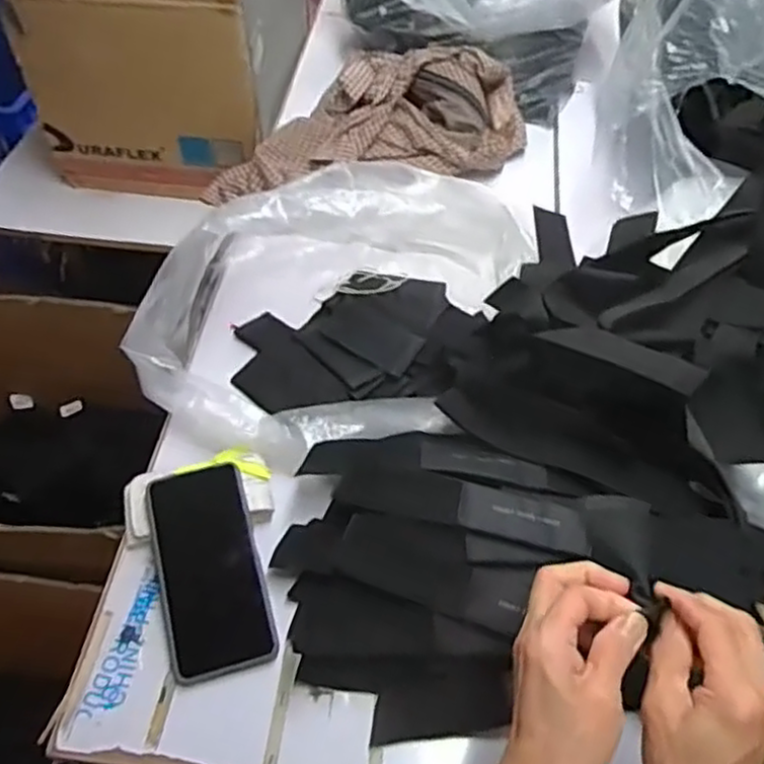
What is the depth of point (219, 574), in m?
0.578
